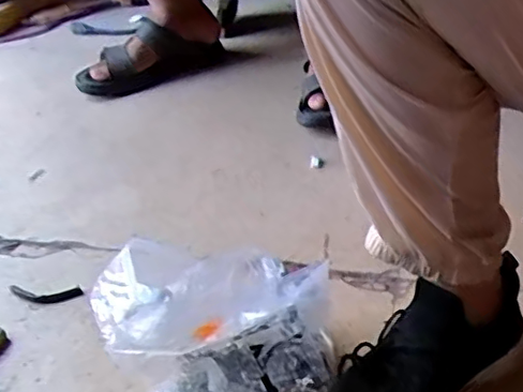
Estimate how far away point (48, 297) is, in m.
0.699
